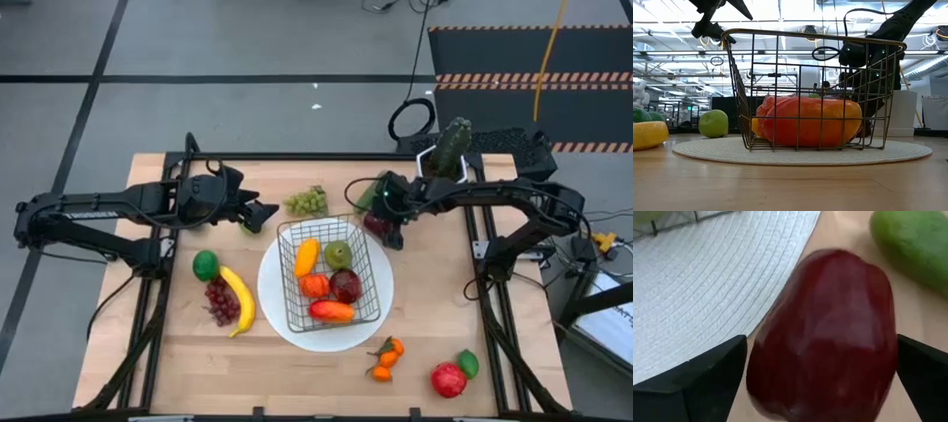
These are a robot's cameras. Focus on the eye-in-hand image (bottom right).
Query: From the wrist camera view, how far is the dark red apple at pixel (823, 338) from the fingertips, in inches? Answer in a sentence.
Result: Right now, the dark red apple at pixel (823, 338) is 1.1 inches from the gripper tips.
